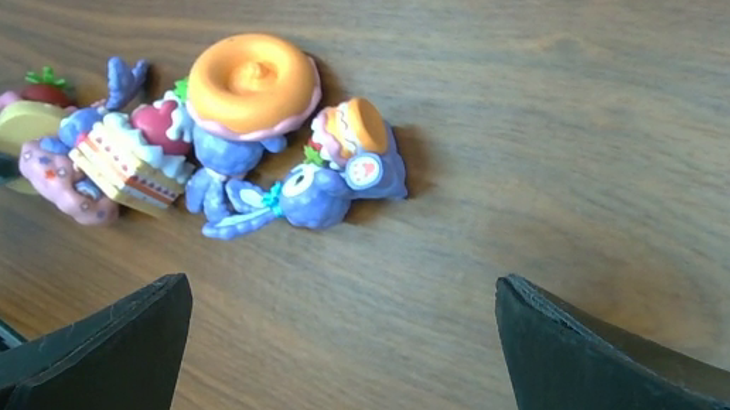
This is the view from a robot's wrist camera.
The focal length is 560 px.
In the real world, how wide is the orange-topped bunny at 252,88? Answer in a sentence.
The true width of the orange-topped bunny at 252,88 is 5.9 cm.
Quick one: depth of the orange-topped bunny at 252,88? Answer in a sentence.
Along the camera's viewing axis, the orange-topped bunny at 252,88 is 24.9 cm out.
